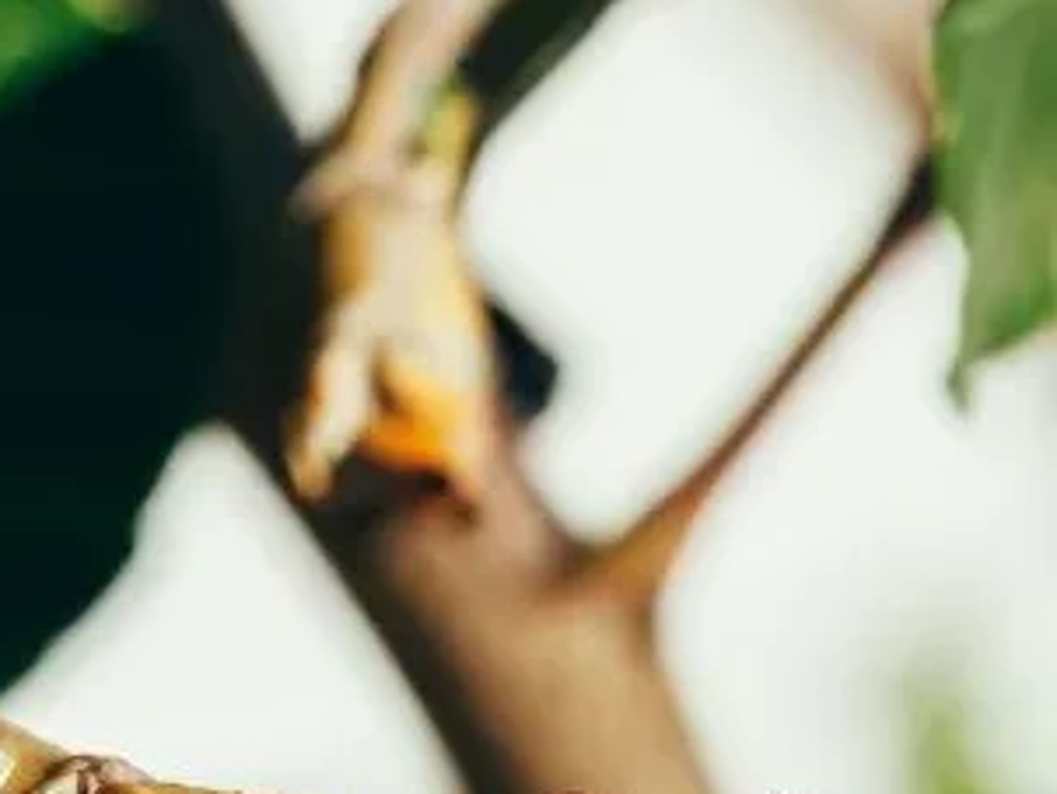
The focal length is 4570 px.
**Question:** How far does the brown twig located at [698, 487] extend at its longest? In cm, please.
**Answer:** 2.3 cm

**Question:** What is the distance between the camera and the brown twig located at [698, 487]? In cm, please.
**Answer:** 19.2 cm

